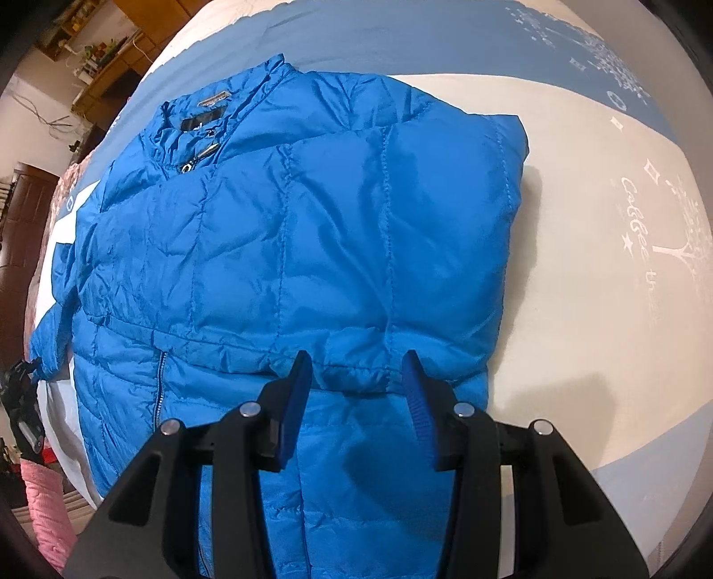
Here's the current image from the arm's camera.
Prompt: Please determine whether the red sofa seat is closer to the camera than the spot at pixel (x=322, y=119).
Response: I can't tell, because I don't see any red sofa seat.

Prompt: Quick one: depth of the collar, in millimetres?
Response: Estimated at 207 millimeters.

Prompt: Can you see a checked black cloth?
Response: No.

